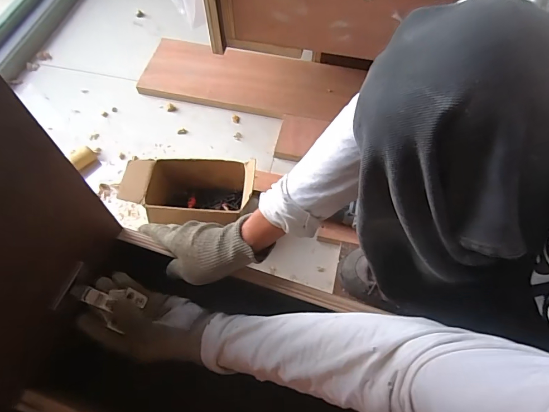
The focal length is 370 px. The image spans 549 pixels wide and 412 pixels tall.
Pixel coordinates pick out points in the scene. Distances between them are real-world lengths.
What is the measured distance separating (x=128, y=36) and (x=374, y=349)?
93.4cm

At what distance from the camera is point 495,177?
0.641ft

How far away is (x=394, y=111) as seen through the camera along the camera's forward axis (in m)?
0.210

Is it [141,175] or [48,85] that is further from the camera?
[48,85]

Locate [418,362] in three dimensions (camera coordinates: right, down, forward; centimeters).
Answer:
(11.0, 11.9, 28.5)

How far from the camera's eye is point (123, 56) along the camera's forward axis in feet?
2.926

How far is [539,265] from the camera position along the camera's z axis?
0.255 meters

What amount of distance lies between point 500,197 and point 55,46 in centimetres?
102.4

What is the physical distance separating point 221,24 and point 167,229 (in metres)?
0.357

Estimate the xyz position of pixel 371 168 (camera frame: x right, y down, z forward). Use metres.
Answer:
(0.064, -0.025, 0.247)

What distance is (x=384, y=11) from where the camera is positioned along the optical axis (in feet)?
1.776

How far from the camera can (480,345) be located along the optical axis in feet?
0.883

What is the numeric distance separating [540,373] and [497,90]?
161mm

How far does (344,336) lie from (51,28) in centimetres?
99.9

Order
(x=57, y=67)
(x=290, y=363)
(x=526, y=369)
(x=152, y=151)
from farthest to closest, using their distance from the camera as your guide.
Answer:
1. (x=57, y=67)
2. (x=152, y=151)
3. (x=290, y=363)
4. (x=526, y=369)

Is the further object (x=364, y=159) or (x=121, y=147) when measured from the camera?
(x=121, y=147)

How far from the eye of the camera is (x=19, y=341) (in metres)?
0.452

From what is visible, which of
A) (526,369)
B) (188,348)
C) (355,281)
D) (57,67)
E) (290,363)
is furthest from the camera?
(57,67)

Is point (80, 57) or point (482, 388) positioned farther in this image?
point (80, 57)

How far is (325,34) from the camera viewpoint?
59.6 centimetres

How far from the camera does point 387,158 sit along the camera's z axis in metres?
0.226

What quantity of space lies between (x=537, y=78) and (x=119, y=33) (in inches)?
38.32

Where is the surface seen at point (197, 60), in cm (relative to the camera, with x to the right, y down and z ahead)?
(-17.8, -33.7, 86.2)
